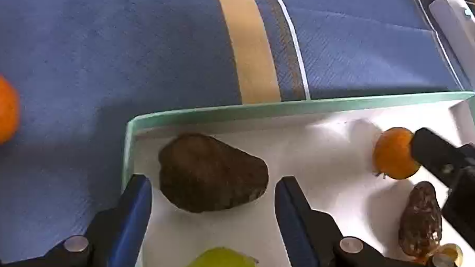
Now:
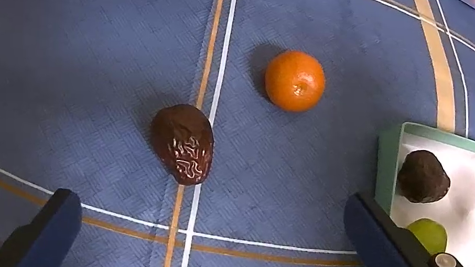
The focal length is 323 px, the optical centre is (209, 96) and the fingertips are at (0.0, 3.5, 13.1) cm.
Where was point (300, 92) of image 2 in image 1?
out of view
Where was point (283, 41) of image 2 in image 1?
out of view
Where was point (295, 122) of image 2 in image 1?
[10, 155]
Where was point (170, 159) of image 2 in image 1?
out of view
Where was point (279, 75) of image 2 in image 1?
out of view
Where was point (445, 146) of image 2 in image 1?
[246, 121]
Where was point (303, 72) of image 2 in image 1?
out of view
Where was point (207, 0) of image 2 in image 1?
out of view
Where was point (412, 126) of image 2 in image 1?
[154, 119]
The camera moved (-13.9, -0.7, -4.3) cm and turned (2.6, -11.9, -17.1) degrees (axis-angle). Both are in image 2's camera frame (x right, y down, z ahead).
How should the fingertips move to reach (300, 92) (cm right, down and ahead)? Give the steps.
In image 1: out of view, so can't triangulate
Depth by eye ≈ 18.9 cm
Right of the camera ≈ 5.5 cm
Down from the camera ≈ -0.2 cm
From the fingertips = (right, down, depth) - fingertips = (5.5, -0.2, 18.9) - (0.0, 3.5, 13.1) = (5.5, -3.7, 5.8) cm
If I closed now, would that point be between the fingertips? no
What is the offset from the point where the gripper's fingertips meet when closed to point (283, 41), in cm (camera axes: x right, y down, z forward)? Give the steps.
In image 1: out of view, so can't triangulate
Depth by eye ≈ 22.9 cm
Right of the camera ≈ 5.4 cm
Down from the camera ≈ -4.0 cm
From the fingertips = (right, down, depth) - fingertips = (5.4, -4.0, 22.9) - (0.0, 3.5, 13.1) = (5.4, -7.5, 9.8) cm
If I closed now, would that point be between the fingertips? no
